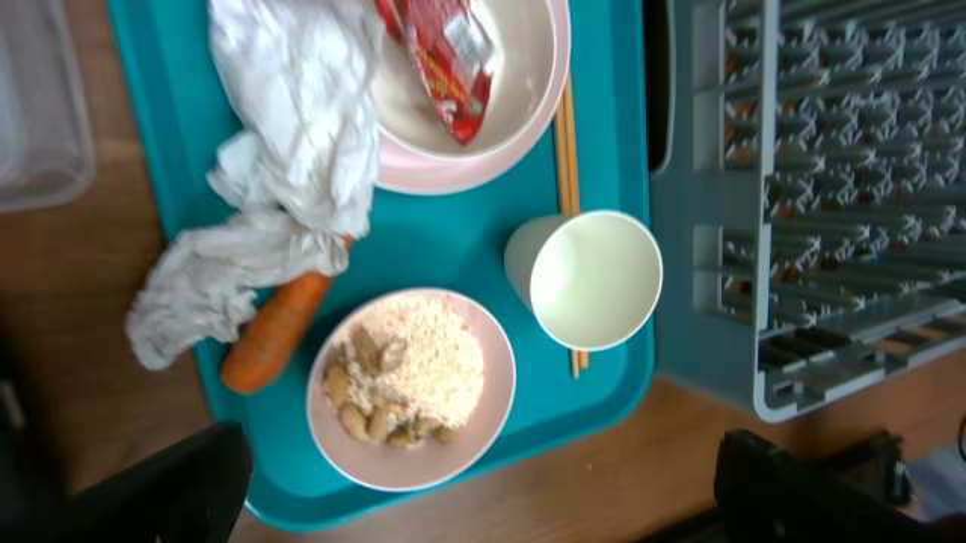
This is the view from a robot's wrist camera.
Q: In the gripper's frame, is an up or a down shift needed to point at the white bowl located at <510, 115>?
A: up
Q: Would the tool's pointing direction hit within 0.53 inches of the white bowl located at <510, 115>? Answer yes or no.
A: no
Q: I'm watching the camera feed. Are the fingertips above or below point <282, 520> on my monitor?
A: above
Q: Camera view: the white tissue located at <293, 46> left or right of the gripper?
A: left
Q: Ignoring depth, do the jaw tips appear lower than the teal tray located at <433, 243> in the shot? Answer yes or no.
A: yes
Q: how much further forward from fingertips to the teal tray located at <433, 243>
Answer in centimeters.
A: 21.8 centimeters
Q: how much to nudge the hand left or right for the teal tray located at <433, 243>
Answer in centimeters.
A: 3.2 centimeters left
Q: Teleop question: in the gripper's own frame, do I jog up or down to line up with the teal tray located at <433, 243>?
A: down
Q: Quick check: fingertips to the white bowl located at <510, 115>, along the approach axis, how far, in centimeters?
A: 22.0 centimeters
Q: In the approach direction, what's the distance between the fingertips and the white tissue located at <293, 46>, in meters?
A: 0.161 meters
